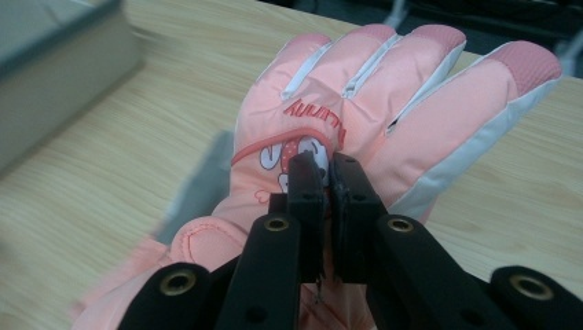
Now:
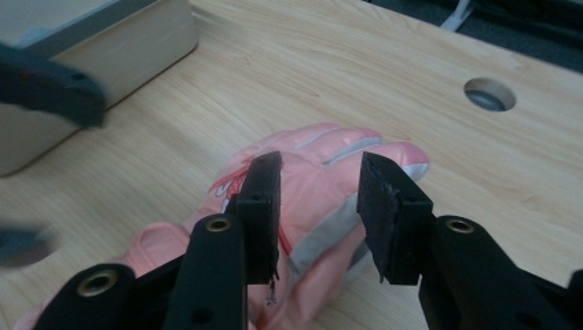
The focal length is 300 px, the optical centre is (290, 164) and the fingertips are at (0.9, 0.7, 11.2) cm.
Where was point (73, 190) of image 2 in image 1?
[37, 202]
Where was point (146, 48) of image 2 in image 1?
[93, 68]
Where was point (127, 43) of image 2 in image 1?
[73, 65]
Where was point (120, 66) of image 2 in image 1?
[70, 87]
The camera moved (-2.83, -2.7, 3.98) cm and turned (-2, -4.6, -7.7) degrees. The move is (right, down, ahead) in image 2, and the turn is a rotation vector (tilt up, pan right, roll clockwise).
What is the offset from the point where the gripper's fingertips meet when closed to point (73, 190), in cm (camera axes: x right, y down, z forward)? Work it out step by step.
Same point in image 1: (37, 202)
Lens distortion: small
Without the rotation = (37, 202) rotated by (2, 4.6, 7.7) degrees = (74, 159)
Parallax in y = 159 − 190 = -31 px
Pixels from centre = 159 − 164 = -5 px
Depth = (focal length × move down − pixels from centre × move ahead) / parallax = (300 × (-2.7) − (-5) × 3.98) / (-31) = (-810 − (-19.9)) / (-31) = -790.1 / (-31) = 25.5 cm
Right of the camera ≈ -18.7 cm
Down from the camera ≈ 2.2 cm
From the fingertips = (right, down, depth) − fingertips = (-18.7, 2.2, 25.5) − (0.9, 0.7, 11.2) = (-19.6, 1.5, 14.3) cm
Is that point where the fingertips would close? no
